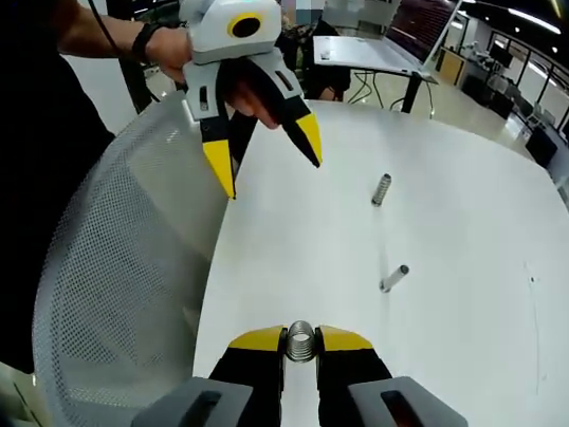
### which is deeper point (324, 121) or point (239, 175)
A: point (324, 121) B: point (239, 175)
A: point (324, 121)

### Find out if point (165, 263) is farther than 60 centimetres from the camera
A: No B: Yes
A: No

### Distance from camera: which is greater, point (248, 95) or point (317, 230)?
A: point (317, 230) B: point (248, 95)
A: point (317, 230)

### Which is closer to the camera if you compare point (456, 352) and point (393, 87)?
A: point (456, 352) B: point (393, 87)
A: point (456, 352)

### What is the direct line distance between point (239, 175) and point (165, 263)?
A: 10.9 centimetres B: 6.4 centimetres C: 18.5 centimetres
C: 18.5 centimetres

